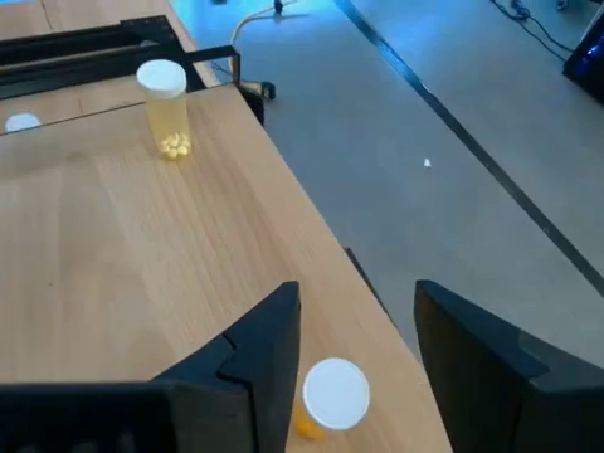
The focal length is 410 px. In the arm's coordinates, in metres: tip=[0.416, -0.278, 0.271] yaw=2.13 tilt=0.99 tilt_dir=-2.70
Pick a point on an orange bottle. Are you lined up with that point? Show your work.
Orange bottle: pixel (330, 400)
Going straight down, the gripper lands at: (323, 368)
Offset right in the image ≈ 0.003 m
Offset up in the image ≈ -0.012 m
Image right, in the arm's axes = (cos(yaw), sin(yaw)) = (cos(2.13), sin(2.13)) = (-0.531, 0.848)
Image up, in the arm's axes = (-sin(yaw), cos(yaw)) = (-0.848, -0.531)
Move = offset right × image right + offset up × image up = 0.003 × (-0.531, 0.848) + (-0.012) × (-0.848, -0.531) = (0.009, 0.009) m
New position = tip + move = (0.416, -0.278) + (0.009, 0.009) = (0.425, -0.269) m
Distance to move = √(0.009² + 0.009²) = 0.013 m
Lined up (within 0.02 m)? 0.013 < 0.02, so yes
